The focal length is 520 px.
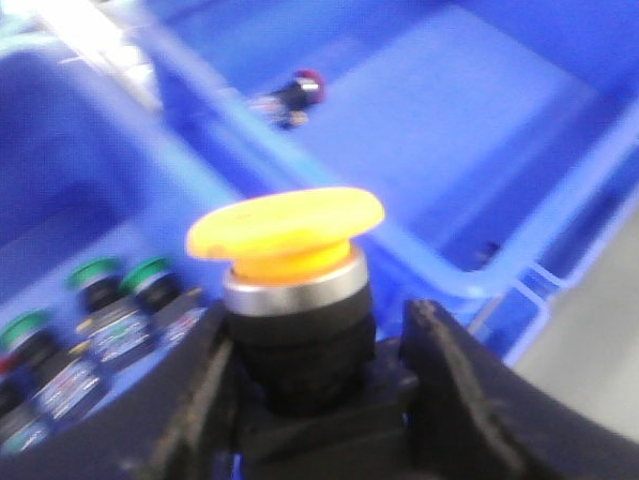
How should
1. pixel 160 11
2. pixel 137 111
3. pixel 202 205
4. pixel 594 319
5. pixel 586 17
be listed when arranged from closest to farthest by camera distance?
pixel 202 205
pixel 137 111
pixel 160 11
pixel 586 17
pixel 594 319

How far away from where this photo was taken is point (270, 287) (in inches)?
3.32

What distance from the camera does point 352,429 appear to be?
0.085 metres

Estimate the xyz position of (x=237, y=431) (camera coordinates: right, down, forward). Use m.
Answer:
(-0.014, 0.032, 0.089)

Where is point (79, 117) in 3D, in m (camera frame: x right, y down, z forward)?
(-0.162, -0.083, 0.355)

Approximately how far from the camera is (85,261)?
0.429 m

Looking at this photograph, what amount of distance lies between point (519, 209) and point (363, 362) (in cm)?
44.9

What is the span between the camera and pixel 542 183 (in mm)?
517

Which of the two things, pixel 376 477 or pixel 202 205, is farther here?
pixel 202 205

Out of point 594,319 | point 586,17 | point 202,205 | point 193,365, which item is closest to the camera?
point 193,365

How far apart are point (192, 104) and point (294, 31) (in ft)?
0.699

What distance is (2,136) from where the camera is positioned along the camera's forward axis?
1.178ft

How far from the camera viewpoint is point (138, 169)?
1.087 ft

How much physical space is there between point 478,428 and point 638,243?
1534mm

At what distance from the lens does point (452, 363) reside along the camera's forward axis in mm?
79

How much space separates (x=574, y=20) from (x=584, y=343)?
88.7cm

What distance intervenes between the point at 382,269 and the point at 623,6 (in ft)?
1.378

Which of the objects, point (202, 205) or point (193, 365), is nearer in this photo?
point (193, 365)

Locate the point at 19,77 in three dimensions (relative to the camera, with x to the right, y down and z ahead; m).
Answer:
(-0.192, -0.104, 0.336)

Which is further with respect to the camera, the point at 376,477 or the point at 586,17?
the point at 586,17

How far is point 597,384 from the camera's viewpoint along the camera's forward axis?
1.171 metres

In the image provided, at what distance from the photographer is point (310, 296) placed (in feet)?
0.277

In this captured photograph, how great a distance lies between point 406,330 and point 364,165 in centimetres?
41.7
